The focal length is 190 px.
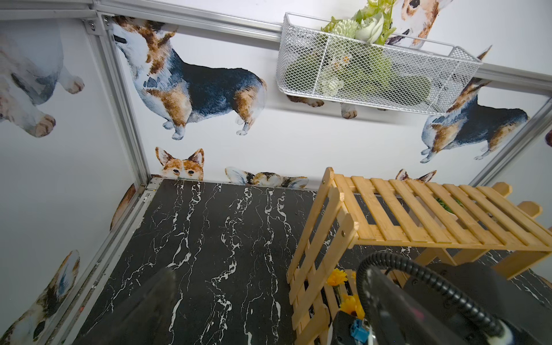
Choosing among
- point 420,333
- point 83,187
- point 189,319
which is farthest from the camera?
point 83,187

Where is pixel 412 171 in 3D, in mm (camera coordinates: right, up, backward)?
(523, -11, -706)

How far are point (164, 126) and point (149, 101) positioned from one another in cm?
6.9

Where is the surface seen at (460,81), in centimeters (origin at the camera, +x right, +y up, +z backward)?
(39.7, 16.9, -40.0)

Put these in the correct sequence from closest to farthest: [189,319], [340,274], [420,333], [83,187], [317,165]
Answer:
[420,333] < [340,274] < [189,319] < [83,187] < [317,165]

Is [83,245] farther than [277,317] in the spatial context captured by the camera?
Yes

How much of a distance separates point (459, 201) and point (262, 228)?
0.40 m

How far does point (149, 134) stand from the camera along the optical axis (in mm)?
557

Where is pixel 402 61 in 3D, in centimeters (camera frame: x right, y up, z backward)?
(25.1, 18.9, -36.4)

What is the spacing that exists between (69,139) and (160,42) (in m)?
0.26

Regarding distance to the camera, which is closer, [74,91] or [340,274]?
[340,274]

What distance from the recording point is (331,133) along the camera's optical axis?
23.38 inches

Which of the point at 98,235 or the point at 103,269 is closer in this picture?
the point at 103,269

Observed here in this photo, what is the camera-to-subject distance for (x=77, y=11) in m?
0.34

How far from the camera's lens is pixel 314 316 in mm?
274

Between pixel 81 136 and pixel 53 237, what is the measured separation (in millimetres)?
182

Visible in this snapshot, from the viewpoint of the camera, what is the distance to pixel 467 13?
0.44m

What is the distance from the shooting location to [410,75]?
0.38 metres

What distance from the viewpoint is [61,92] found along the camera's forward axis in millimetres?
336

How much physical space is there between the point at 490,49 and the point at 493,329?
68.0 centimetres

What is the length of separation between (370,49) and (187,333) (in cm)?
57.3

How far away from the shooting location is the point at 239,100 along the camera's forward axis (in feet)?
1.71

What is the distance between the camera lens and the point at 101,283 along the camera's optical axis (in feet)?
1.25
